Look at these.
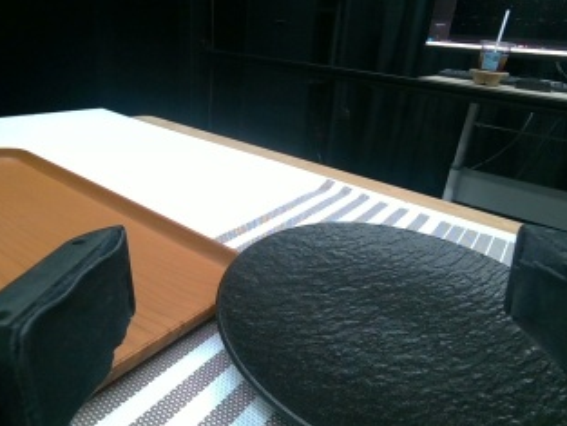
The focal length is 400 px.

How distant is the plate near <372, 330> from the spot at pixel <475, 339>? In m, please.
0.06
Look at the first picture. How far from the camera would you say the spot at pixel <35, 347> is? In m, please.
0.06
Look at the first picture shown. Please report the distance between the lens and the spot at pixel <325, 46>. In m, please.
1.92
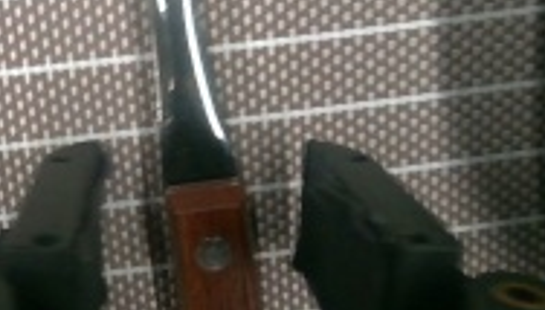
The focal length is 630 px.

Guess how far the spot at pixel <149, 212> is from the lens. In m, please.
0.11
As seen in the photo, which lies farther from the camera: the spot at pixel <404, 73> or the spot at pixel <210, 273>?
spot at pixel <404, 73>
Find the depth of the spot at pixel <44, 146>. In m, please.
0.11
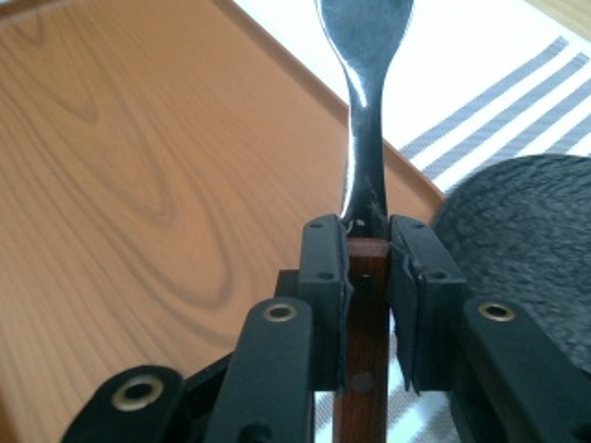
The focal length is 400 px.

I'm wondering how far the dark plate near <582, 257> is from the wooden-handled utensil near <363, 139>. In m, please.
0.21
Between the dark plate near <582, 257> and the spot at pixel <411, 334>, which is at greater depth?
dark plate near <582, 257>
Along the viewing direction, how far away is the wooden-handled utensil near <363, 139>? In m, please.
0.10
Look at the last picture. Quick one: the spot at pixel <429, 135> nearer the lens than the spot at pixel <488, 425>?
no
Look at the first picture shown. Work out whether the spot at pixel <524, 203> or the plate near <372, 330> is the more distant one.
spot at pixel <524, 203>
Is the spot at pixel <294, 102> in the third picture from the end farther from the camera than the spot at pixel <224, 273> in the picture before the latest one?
yes
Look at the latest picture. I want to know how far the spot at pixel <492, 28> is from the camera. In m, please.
0.35
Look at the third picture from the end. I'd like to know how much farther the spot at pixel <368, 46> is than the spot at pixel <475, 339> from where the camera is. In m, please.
1.70
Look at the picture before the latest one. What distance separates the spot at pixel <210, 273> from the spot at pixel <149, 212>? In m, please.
0.02
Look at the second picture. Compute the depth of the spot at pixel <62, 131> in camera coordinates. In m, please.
0.11
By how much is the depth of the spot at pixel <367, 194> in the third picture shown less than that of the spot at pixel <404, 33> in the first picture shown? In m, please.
1.78
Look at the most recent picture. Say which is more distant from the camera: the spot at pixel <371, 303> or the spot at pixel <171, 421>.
spot at pixel <371, 303>
